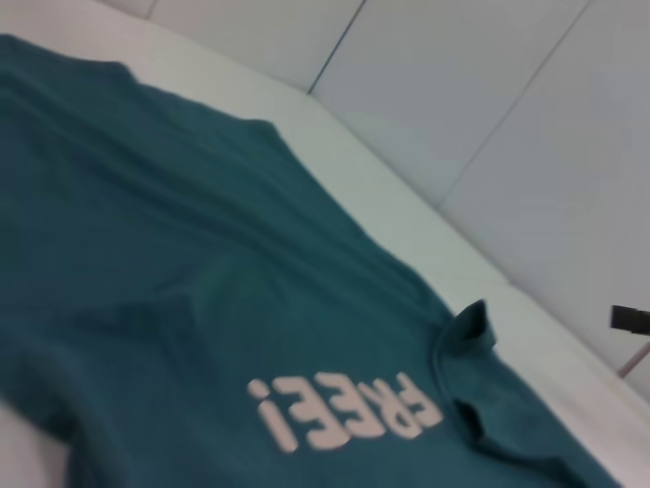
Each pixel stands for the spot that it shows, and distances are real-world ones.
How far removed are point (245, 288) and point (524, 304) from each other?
0.568 meters

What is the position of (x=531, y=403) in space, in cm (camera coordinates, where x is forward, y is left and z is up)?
(57.2, -19.5, -14.2)

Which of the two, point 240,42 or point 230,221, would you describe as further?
point 240,42

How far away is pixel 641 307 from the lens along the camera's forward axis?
2.822 feet

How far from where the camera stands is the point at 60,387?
0.870ft

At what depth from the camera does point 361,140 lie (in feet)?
3.902

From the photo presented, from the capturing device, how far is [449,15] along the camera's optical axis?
1086 mm

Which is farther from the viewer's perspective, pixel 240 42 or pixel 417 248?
pixel 240 42

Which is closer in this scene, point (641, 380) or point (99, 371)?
point (99, 371)

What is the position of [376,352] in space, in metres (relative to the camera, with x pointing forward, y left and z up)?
(0.493, -0.046, -0.083)

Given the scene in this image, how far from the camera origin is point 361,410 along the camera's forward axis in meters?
0.410

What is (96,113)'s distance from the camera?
55.9 cm

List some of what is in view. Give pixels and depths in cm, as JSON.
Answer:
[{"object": "shirt", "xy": [204, 306], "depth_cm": 40.3}]

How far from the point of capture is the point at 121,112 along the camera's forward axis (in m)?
0.593

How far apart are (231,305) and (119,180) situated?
0.143 m

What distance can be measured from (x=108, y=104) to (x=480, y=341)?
0.418 metres

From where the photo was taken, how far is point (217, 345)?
1.242 feet

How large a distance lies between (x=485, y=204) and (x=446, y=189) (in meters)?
0.079
